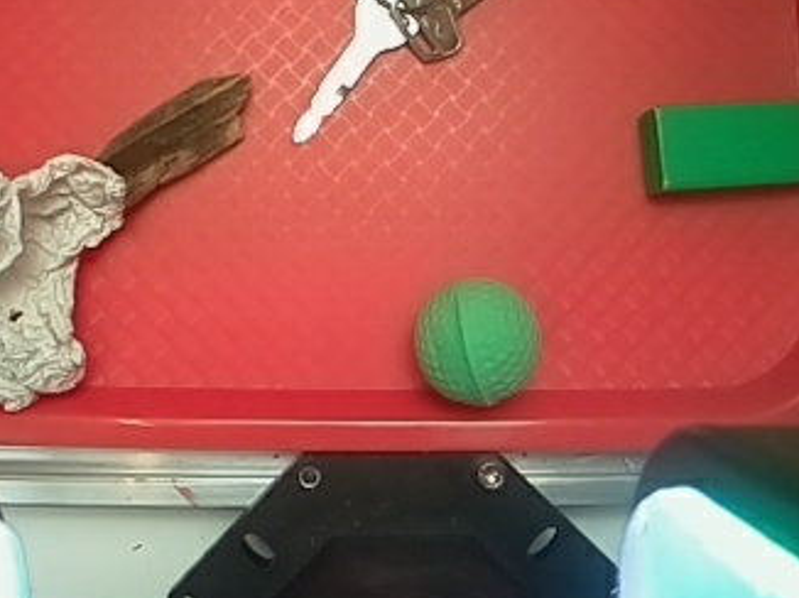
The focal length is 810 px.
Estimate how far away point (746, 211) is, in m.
0.285
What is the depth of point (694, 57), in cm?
29.0
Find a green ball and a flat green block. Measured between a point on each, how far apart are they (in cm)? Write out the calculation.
Green ball: at (481, 344), depth ≈ 25.7 cm
Flat green block: at (736, 143), depth ≈ 27.5 cm
Offset in the image plane ≈ 11.5 cm
Depth offset = 27.5 - 25.7 = 1.8 cm
Distance = sqrt(offset in the image plane^2 + depth offset^2) = sqrt(11.5^2 + 1.8^2) = 11.6 cm
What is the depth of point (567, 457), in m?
0.273
